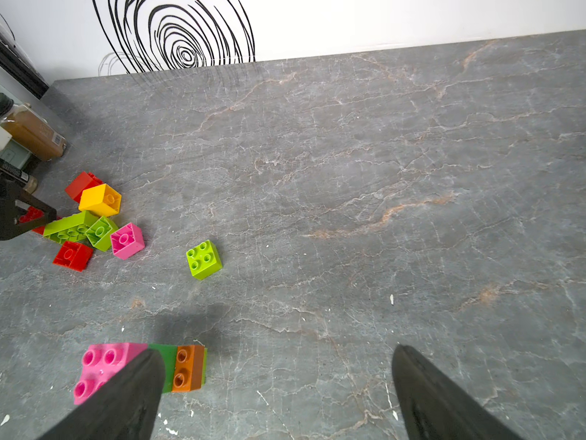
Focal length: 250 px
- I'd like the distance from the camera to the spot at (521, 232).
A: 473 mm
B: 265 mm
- B
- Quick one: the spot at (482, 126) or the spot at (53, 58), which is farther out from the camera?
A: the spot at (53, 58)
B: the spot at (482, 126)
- A
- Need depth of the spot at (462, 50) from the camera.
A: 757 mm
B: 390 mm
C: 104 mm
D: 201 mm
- B
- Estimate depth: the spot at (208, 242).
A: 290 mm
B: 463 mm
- A
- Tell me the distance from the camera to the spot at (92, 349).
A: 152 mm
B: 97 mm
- A
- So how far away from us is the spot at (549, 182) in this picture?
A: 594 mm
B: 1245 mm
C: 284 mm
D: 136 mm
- C
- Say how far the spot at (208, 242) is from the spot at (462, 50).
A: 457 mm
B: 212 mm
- A
